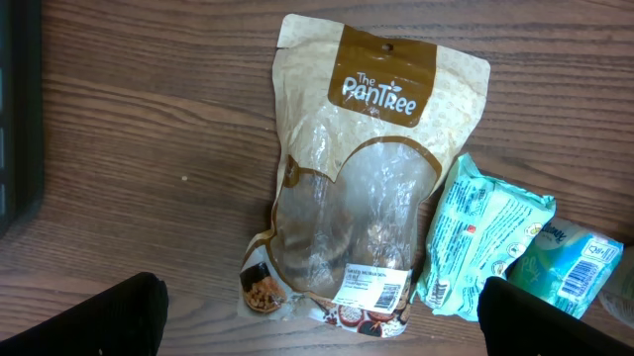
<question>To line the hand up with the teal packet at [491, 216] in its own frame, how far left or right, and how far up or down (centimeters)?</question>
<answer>right 12.2 cm, down 5.1 cm</answer>
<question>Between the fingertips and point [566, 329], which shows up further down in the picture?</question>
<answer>point [566, 329]</answer>
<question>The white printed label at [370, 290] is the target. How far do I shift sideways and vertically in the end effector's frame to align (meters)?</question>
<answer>right 0.038 m, down 0.101 m</answer>
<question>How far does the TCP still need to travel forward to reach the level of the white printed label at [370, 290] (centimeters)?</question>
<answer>10.1 cm</answer>
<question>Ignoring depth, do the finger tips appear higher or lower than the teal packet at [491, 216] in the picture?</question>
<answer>lower</answer>
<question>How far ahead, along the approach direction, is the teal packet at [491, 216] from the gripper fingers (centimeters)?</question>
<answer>12.0 cm</answer>
